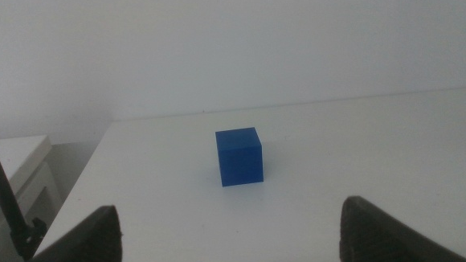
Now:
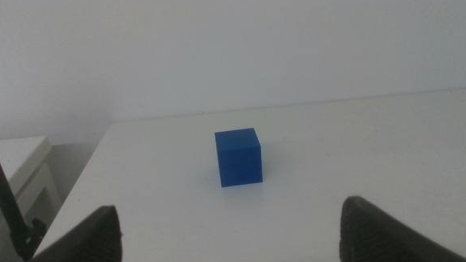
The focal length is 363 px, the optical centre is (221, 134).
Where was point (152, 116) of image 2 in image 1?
[152, 115]
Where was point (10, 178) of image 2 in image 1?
[10, 177]
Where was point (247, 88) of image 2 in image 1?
[248, 88]
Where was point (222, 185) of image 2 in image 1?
[223, 184]
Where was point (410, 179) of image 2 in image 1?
[412, 179]
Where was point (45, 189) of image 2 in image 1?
[45, 188]
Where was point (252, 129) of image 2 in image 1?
[253, 129]
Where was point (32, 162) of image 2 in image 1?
[32, 162]
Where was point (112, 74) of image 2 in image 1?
[113, 73]
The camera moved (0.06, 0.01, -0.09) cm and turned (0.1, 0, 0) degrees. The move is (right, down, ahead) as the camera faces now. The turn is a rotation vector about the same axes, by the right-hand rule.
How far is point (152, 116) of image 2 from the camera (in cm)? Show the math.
Match in image 1: (152, 115)
Lens distortion: small
With the camera's turn undone = (152, 115) rotated by (-0.1, 0, 0) degrees = (152, 116)
Parallax in x = 152 - 152 = 0 px, too small to triangulate
Depth by eye ≈ 64.4 cm
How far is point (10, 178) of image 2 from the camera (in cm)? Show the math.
Match in image 1: (10, 177)
Lens distortion: small
With the camera's turn undone = (10, 177) rotated by (-0.1, 0, 0) degrees = (10, 178)
Parallax in x = 10 - 10 = 0 px, too small to triangulate
Depth by eye ≈ 50.7 cm
